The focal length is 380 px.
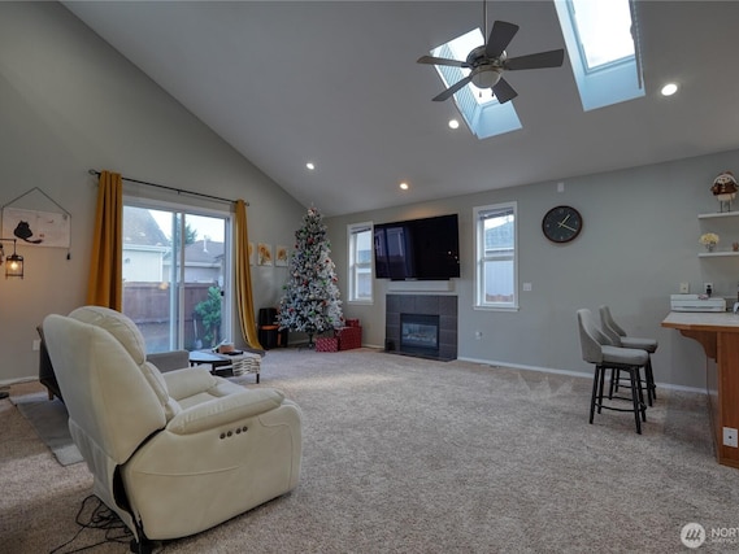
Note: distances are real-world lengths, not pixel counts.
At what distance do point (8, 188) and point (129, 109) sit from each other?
182 centimetres

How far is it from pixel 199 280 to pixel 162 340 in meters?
1.06

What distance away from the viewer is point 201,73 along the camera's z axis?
17.4ft

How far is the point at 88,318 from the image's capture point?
67.5 inches

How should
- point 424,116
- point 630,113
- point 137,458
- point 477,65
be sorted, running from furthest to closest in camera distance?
point 424,116
point 630,113
point 477,65
point 137,458

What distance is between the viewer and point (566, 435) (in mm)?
2925

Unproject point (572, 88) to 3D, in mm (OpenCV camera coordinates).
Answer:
(2045, -1896, 3789)

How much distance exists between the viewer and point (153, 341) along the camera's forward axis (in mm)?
5909

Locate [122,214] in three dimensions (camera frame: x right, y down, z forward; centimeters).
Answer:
(-342, -87, 549)

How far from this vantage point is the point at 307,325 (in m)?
6.89

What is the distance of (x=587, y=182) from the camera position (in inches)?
190

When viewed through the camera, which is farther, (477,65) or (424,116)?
(424,116)

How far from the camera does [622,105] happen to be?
380cm

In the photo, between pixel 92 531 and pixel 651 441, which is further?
pixel 651 441

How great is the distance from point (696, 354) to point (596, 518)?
3.27 m

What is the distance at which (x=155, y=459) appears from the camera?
5.40ft

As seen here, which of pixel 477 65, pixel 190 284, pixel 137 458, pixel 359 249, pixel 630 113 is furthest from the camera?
pixel 359 249

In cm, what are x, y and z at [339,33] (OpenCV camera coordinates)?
(-31, -257, 406)

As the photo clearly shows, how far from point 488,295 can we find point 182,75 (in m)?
5.40

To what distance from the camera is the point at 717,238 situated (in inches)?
153

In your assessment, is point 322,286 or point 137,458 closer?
point 137,458

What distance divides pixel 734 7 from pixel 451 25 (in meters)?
2.17

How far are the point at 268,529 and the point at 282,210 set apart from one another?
6325 mm
